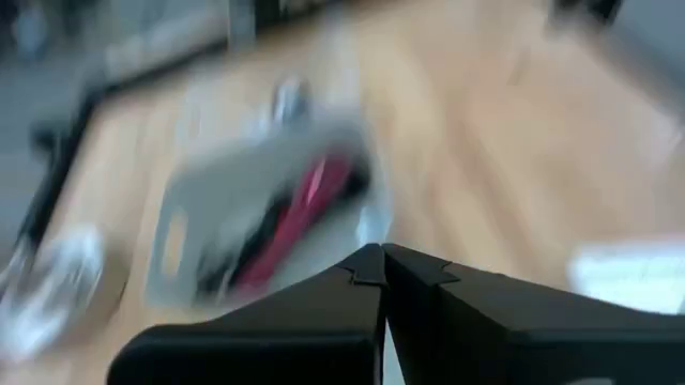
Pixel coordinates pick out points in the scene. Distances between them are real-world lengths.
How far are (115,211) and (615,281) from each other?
0.537 m

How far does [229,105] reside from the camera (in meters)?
0.513

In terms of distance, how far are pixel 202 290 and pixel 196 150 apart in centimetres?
23.2

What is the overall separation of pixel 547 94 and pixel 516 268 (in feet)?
0.661

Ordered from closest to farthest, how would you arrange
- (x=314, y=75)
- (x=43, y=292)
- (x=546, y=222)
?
(x=546, y=222) → (x=43, y=292) → (x=314, y=75)

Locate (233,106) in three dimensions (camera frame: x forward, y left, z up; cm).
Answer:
(50.8, 16.4, 13.2)

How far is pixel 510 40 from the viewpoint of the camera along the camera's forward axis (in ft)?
1.388

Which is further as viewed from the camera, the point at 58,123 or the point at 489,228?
the point at 58,123

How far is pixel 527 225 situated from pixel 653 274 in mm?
86

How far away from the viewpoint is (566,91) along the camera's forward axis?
1.173ft

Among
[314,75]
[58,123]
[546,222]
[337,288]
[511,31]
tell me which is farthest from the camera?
[58,123]

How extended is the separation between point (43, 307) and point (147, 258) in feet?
0.323

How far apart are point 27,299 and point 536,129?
0.534 m

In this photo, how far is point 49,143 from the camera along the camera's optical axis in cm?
56.4

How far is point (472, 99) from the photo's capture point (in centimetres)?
38.6

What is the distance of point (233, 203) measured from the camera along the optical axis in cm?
37.4

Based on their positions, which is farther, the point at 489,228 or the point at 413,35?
the point at 413,35

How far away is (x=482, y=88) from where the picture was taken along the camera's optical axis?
1.285ft

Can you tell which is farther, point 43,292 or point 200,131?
point 200,131

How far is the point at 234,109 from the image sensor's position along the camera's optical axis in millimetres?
503

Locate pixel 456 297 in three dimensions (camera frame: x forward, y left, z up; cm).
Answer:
(6.0, -1.9, -1.8)

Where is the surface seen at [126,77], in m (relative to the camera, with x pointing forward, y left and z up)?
(0.620, 0.395, 0.215)

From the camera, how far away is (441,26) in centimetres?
47.7
